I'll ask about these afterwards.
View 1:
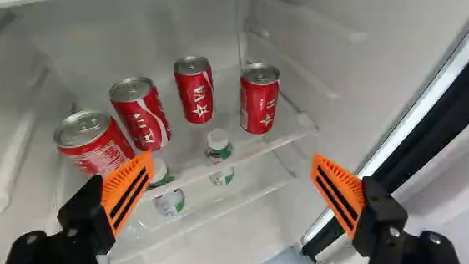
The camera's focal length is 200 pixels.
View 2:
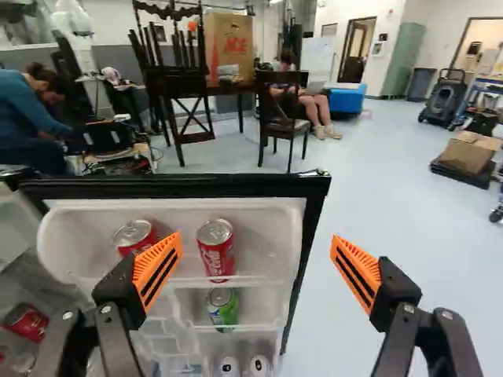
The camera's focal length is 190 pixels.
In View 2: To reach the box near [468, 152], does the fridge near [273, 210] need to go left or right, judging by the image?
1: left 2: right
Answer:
2: right
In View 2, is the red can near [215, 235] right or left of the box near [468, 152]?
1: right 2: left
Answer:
2: left
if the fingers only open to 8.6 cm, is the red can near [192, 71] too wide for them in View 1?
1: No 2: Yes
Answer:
1: No
